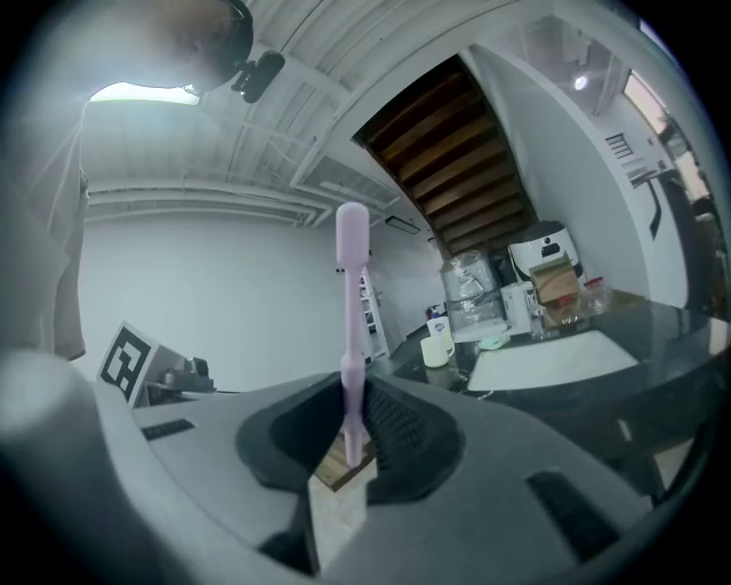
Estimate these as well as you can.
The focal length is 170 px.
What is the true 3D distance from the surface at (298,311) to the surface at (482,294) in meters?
1.95 meters
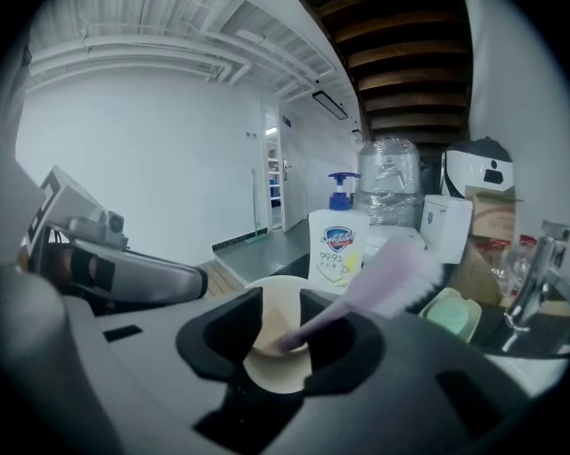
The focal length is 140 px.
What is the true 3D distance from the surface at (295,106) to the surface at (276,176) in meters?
1.39 meters
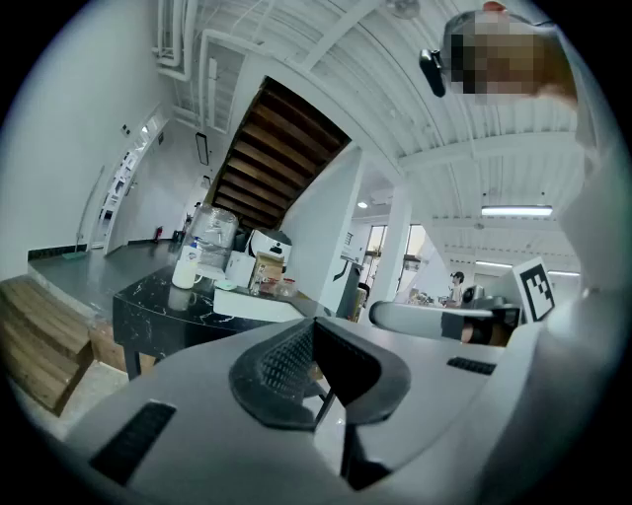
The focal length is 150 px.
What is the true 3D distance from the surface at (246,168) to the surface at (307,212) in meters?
1.11 meters
